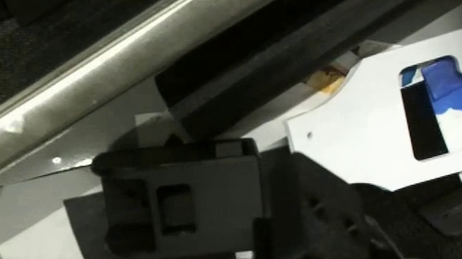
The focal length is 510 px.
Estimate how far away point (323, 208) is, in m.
0.15
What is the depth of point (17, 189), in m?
0.28
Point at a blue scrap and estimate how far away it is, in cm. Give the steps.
Location: (453, 91)
Edges: (444, 59), (458, 110)
Span in the image = √((458 - 444)² + (110 - 59)²) = 53 px
Physical span ≈ 2.7 cm
Depth = focal length × physical span / span in the image = 510 × 2.7 / 53 = 26.0 cm
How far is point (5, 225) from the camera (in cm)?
28.6
